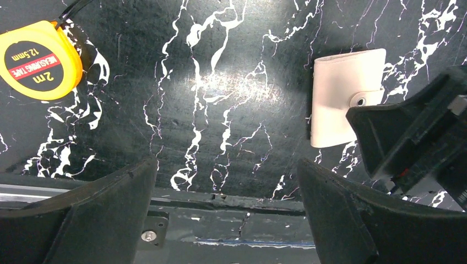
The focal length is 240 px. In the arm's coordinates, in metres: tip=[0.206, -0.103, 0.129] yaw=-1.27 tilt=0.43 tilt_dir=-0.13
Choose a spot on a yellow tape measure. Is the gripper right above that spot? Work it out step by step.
Yellow tape measure: at (41, 65)
Spot straight below the gripper: (205, 100)
Error right in the image ≈ -0.132 m
Error up in the image ≈ 0.046 m
Image right, in the arm's axes = (cos(yaw), sin(yaw)) = (cos(-1.27), sin(-1.27)) = (0.296, -0.955)
Image up, in the arm's axes = (-sin(yaw), cos(yaw)) = (0.955, 0.296)
Move = error right × image right + error up × image up = -0.132 × (0.296, -0.955) + 0.046 × (0.955, 0.296) = (0.005, 0.140) m
Goal = tip + move = (0.206, -0.103) + (0.005, 0.140) = (0.211, 0.037) m
Distance to move = √(0.005² + 0.140²) = 0.140 m
Lined up (within 0.02 m)? 0.140 ≥ 0.02, so no
